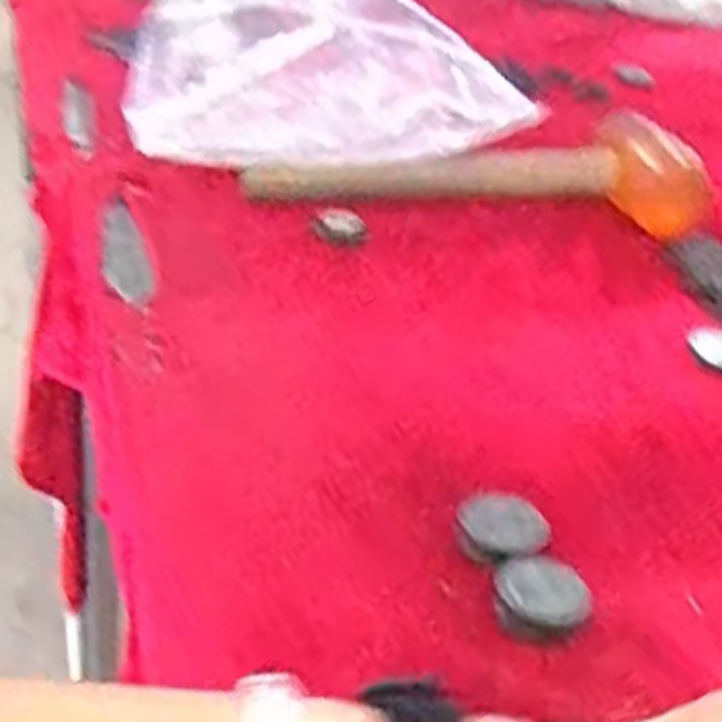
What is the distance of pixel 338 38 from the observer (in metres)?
0.76

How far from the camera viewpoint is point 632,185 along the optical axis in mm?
769

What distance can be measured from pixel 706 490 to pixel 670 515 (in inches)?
0.97

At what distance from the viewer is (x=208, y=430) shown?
2.733 ft

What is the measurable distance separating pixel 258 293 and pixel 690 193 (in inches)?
11.40

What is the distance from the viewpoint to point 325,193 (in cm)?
75.0

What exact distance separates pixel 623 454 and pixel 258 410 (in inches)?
12.59

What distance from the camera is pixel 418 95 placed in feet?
2.46

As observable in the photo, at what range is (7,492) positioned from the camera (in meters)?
1.85

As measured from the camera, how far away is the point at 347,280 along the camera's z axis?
77.9cm

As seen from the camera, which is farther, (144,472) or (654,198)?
(144,472)

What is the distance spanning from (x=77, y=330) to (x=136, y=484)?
0.457 ft

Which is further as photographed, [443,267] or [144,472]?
[144,472]

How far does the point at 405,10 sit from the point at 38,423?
38.6 centimetres

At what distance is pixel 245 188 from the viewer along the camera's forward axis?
738 millimetres

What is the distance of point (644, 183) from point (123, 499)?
1.413 feet

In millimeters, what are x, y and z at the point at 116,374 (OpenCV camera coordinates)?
(-162, 9, 806)

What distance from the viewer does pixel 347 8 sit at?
782 millimetres

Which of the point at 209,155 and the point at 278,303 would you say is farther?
the point at 278,303

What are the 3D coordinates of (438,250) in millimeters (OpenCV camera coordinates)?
(50, -71, 763)

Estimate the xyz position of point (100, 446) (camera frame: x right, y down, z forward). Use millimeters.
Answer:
(-179, 59, 833)
